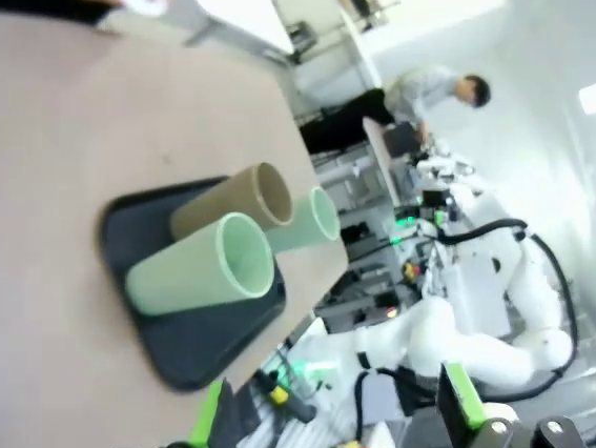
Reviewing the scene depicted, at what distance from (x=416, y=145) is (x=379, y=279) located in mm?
889

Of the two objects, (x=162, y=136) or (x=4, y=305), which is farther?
(x=162, y=136)

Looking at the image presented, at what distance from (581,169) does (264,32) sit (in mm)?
3642

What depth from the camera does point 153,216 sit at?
49.6 centimetres

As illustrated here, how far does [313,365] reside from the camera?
935mm

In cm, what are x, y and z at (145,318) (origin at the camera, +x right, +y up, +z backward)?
(-18.4, -11.1, -42.8)

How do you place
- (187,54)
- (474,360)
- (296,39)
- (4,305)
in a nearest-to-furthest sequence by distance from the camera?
(4,305) → (187,54) → (474,360) → (296,39)

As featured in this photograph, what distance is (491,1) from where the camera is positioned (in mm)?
2977

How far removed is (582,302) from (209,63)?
5265mm

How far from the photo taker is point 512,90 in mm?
4093

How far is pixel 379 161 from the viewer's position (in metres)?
2.095

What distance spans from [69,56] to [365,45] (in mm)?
3496

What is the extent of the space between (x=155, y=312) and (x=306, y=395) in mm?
591

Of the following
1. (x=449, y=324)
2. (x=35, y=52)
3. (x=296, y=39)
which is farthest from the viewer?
(x=296, y=39)

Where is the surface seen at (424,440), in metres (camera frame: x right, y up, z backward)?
(1.274, -2.190, -3.331)

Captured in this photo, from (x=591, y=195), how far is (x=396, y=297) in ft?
8.418

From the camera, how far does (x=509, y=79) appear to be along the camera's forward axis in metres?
4.082

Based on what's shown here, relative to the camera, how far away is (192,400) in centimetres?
44.6

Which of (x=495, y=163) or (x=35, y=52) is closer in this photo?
(x=35, y=52)

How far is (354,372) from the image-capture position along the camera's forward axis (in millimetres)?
921

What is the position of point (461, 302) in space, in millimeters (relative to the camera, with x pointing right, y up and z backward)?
(1023, -484, -2219)

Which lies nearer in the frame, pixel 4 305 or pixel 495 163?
pixel 4 305

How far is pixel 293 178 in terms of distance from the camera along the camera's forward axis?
93.5cm
